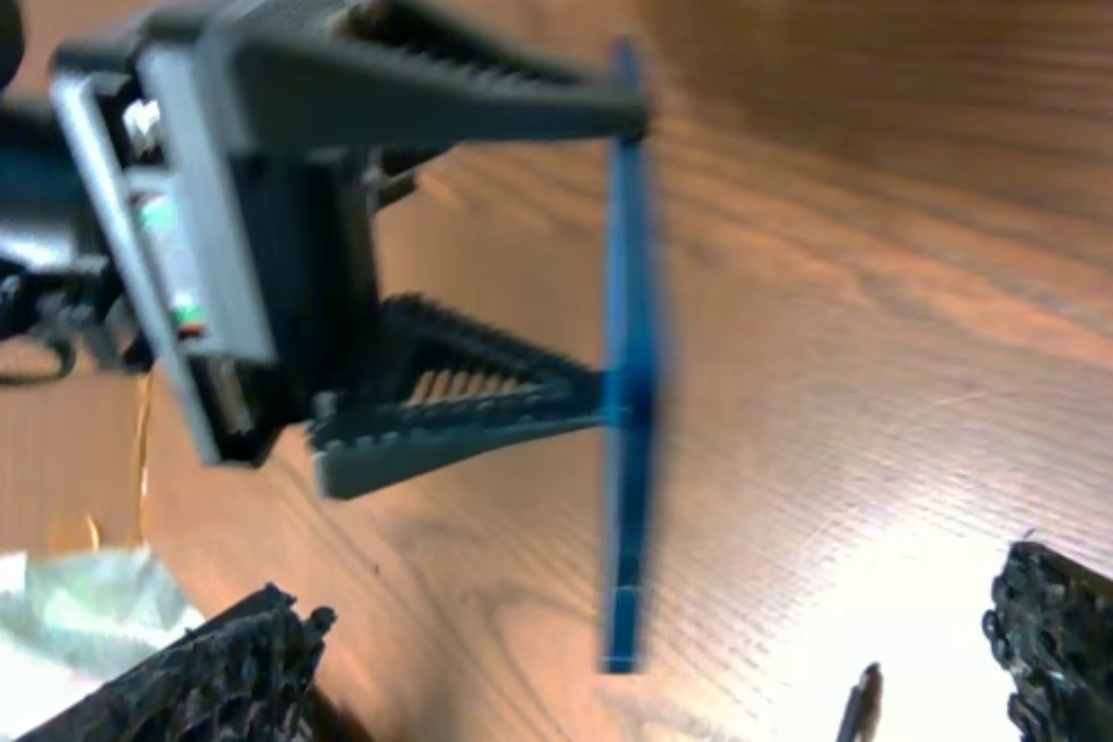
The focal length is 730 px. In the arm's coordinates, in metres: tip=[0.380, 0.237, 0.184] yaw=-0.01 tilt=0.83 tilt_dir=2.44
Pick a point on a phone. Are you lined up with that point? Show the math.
Phone: pixel (628, 347)
Where the gripper would land if it went straight down: (997, 497)
Offset right in the picture ~ -0.002 m
Offset up in the picture ~ 0.038 m
Picture right, in the arm's axes = (cos(yaw), sin(yaw)) = (cos(-0.01), sin(-0.01)) = (1.000, -0.010)
Picture up, in the arm's axes = (-sin(yaw), cos(yaw)) = (0.010, 1.000)
Move = offset right * picture right + offset up * picture up = -0.002 * (1.000, -0.010) + 0.038 * (0.010, 1.000) = (-0.002, 0.038) m
New position = tip + move = (0.380, 0.237) + (-0.002, 0.038) = (0.378, 0.275) m
Length of the move = sqrt((-0.002)**2 + 0.038**2) = 0.038 m
Lined up (within 0.02 m)? 0.038 >= 0.02, so no
